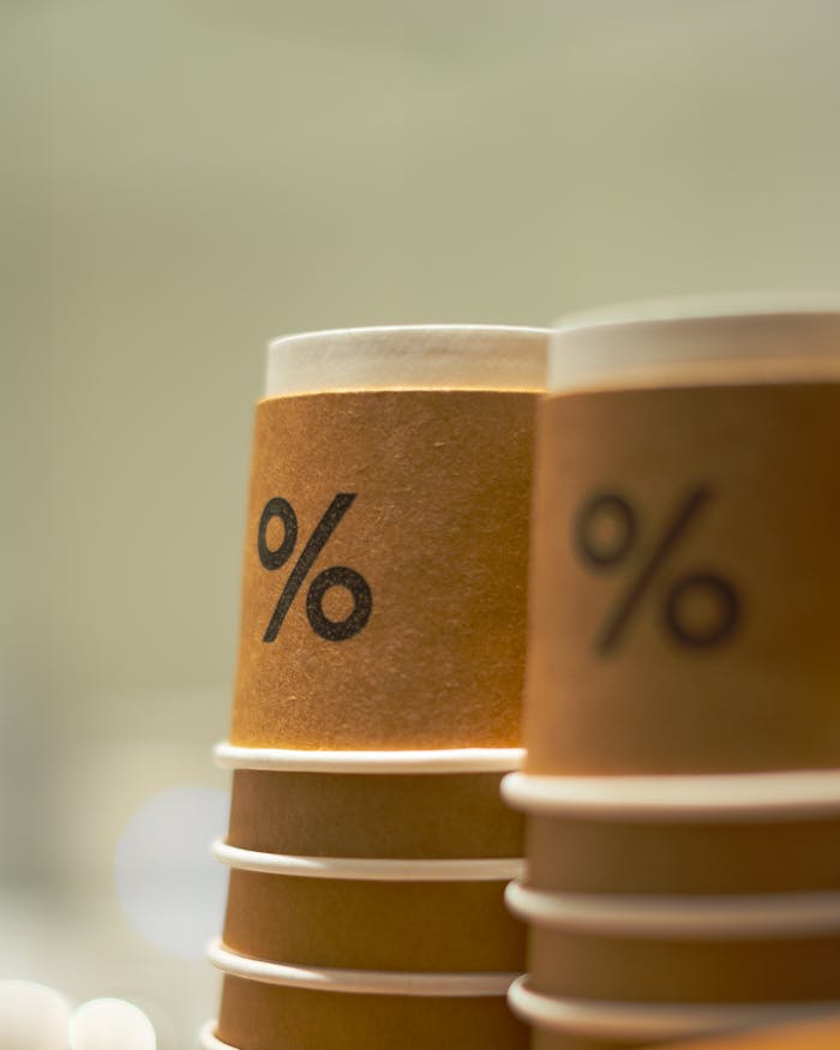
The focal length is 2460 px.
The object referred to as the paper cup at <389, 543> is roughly 8.8 cm long.
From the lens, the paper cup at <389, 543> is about 50.9 cm away.
